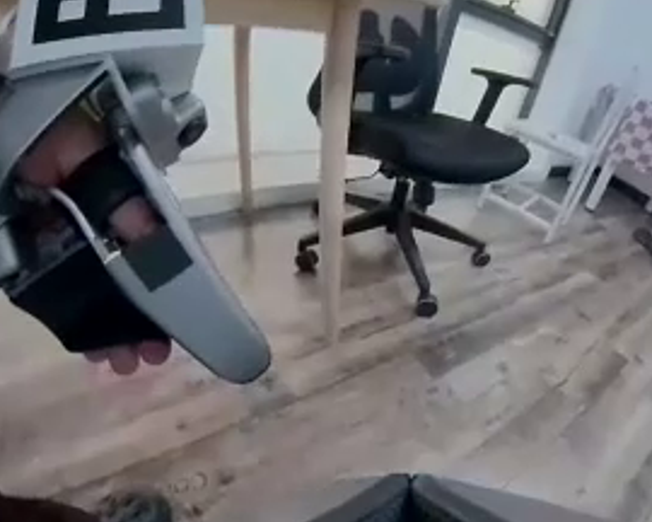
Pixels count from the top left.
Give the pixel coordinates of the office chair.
(x=428, y=146)
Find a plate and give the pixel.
I can't find the plate in this picture.
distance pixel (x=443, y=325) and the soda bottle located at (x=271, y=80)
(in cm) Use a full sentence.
I can't spot any soda bottle.
